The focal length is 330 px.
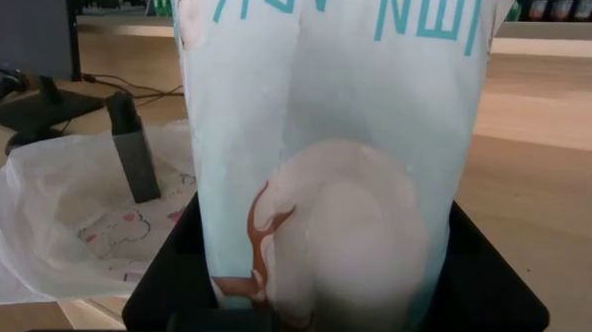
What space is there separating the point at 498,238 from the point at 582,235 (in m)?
0.080

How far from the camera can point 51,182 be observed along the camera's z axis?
0.361 meters

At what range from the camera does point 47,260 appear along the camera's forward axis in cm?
30.4

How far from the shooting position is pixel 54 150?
1.206 ft

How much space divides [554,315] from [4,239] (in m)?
0.457

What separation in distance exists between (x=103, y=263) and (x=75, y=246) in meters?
0.044

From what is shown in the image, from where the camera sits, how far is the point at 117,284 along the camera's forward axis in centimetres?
27.8

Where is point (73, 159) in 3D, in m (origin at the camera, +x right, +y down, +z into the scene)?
(-0.263, -0.008, 0.381)

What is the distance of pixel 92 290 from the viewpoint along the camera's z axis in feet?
0.874

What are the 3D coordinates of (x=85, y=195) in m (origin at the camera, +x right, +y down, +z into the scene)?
(-0.247, 0.035, 0.379)

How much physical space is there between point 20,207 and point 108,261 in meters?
0.111

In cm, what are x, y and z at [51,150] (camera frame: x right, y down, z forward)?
(-27.6, -1.8, 36.5)

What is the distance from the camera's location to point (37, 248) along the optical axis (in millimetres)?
310

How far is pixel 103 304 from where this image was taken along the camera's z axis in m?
0.253

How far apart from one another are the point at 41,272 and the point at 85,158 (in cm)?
15.1

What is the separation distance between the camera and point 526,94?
462 millimetres

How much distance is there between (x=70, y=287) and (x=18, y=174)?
0.483ft

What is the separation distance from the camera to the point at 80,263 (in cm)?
30.1
